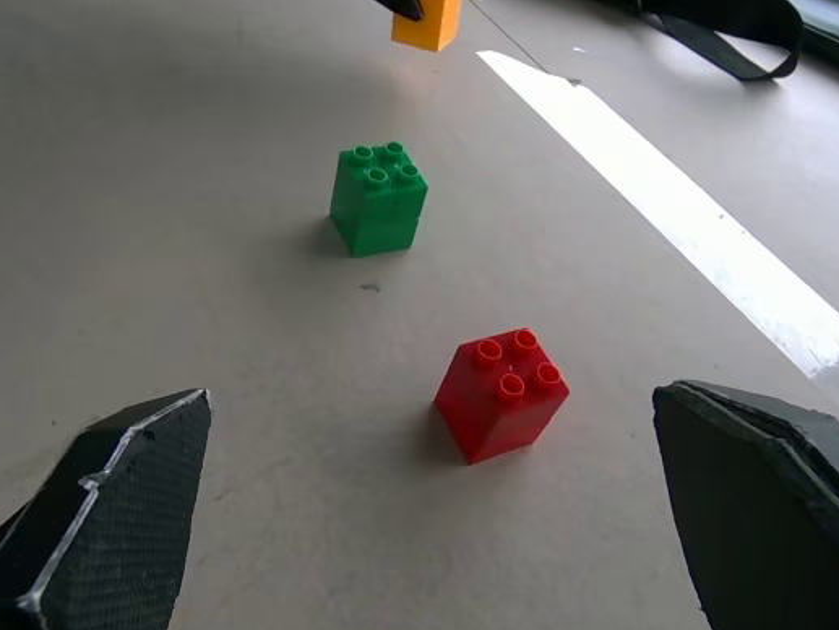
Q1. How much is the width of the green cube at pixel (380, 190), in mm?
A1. About 40 millimetres.

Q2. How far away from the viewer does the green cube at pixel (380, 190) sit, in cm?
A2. About 26.2 centimetres.

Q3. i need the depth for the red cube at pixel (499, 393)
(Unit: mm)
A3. About 202 millimetres.

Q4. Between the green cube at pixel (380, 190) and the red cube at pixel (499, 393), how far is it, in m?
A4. About 0.104 metres.

